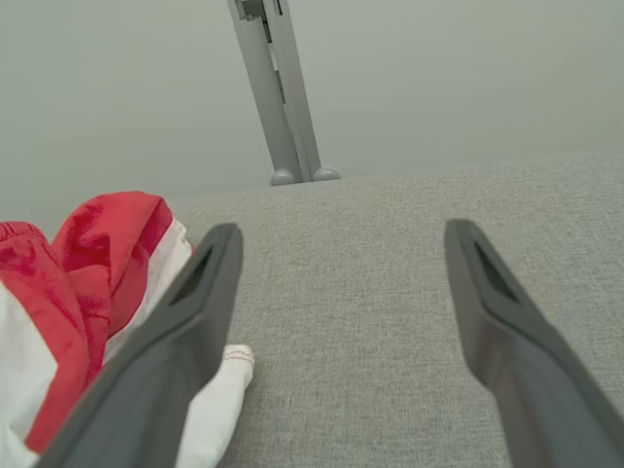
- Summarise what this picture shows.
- Two grey gripper fingers reach over a grey textured surface with a crumpled red and white cloth on the left and a metal post standing by a pale wall at the back.
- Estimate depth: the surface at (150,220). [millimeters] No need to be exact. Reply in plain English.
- Close to 322 millimetres.
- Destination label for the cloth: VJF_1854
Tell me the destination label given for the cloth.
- The cloth's destination label is VJF_1854.
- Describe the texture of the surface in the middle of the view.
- It is grey with a fine, speckled, fabric-like weave.
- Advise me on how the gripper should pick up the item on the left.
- Pinch a raised fold of the red and white cloth between the fingers and lift it gently so it doesn't snag.
